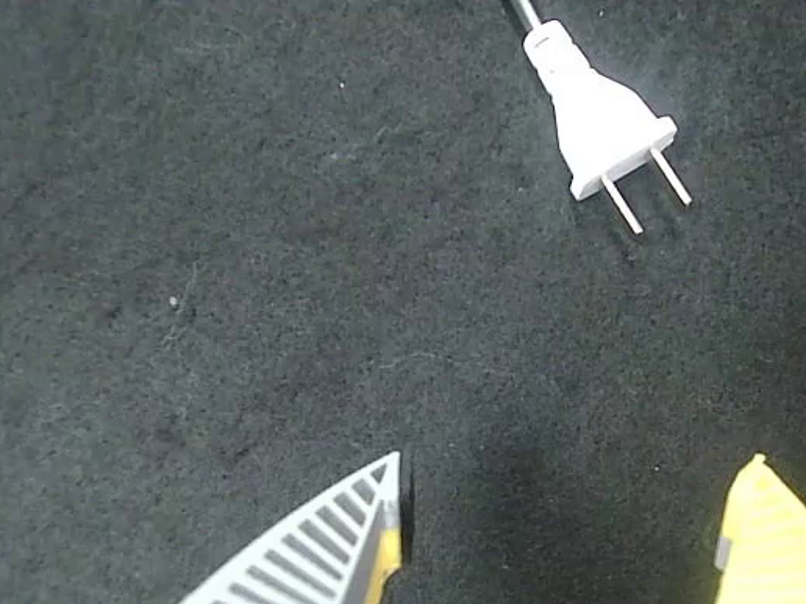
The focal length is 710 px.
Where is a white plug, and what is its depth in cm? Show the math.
Location: (611, 133)
Edges: (557, 139), (649, 109)
Apparent span = sqrt((649 - 557)^2 + (139 - 109)^2) = 97 px
Actual span ≈ 2.0 cm
Depth = focal length * actual span / apparent span = 710 * 2.0 / 97 = 14.6 cm
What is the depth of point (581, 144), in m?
0.156
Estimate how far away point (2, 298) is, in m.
0.159
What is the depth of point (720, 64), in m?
0.167
